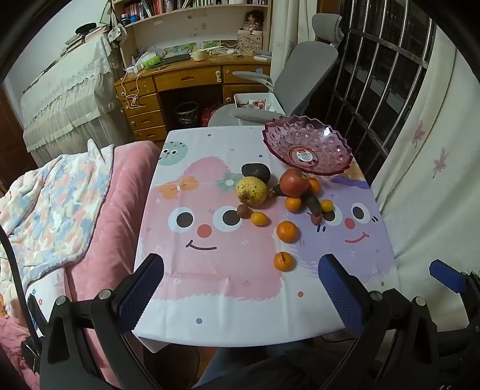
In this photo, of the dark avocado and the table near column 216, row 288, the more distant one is the dark avocado.
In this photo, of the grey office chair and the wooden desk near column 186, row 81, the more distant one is the wooden desk.
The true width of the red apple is 0.06 m.
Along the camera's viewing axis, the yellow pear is 0.40 m out.
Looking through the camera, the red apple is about 0.38 m away.
